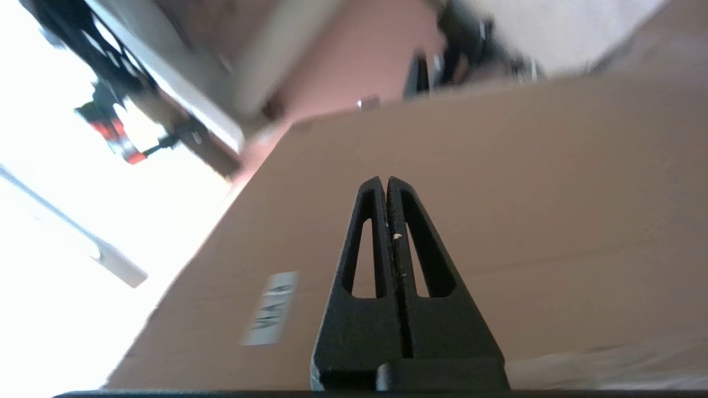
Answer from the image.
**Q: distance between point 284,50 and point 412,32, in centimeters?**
about 45.1 cm

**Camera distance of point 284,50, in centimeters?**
about 118.2 cm

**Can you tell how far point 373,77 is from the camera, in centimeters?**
about 131.9 cm

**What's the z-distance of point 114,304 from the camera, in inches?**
about 78.2 in

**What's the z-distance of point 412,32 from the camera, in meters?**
about 1.248 m

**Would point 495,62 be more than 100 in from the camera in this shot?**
no

